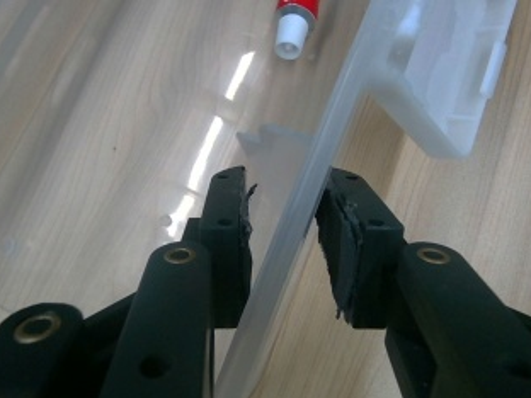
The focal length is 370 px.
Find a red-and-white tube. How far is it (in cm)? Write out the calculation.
Position in the image: (285, 46)
Opposite edges: (277, 28), (310, 30)
Size in pixels = sqrt((310 - 277)^2 + (30 - 28)^2) = 33 px
True size: about 1.6 cm
Depth = focal length * true size / size in pixels = 370 * 1.6 / 33 = 17.9 cm
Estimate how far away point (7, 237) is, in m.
0.194
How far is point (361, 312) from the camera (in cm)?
8.2
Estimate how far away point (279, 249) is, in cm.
7.7
